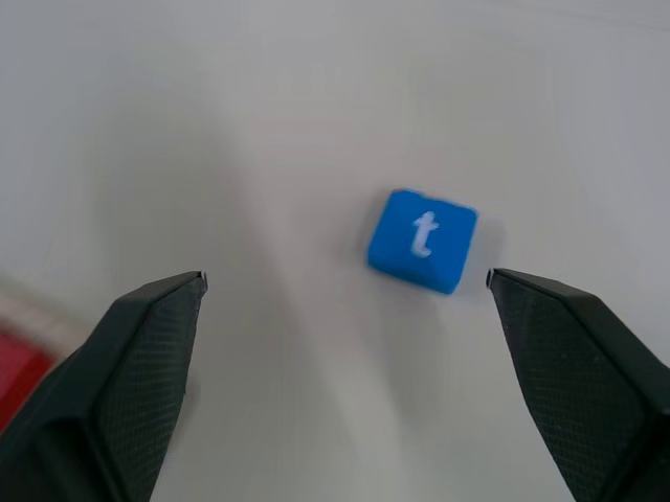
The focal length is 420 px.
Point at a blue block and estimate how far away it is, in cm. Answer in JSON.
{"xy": [420, 246], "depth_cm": 13.9}
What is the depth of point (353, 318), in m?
0.141
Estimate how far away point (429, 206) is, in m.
0.145
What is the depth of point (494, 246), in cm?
15.0
